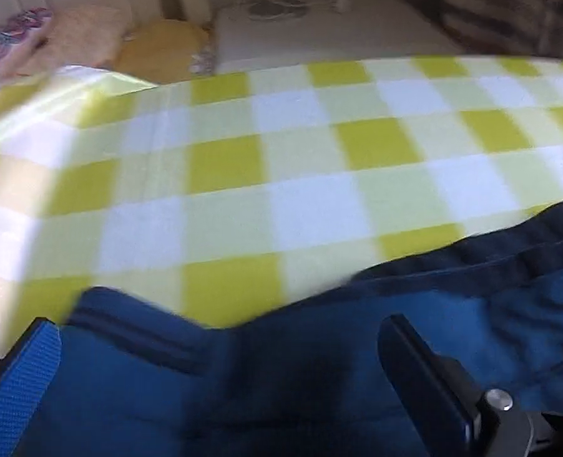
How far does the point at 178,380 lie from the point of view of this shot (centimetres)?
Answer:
Approximately 14.2 centimetres.
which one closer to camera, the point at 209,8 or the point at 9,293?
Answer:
Pretty sure it's the point at 9,293.
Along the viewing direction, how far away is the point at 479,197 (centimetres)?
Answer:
I'd say 23.9 centimetres.
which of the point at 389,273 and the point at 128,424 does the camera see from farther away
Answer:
I think the point at 389,273.
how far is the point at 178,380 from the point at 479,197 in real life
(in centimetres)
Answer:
21.7 centimetres or so.
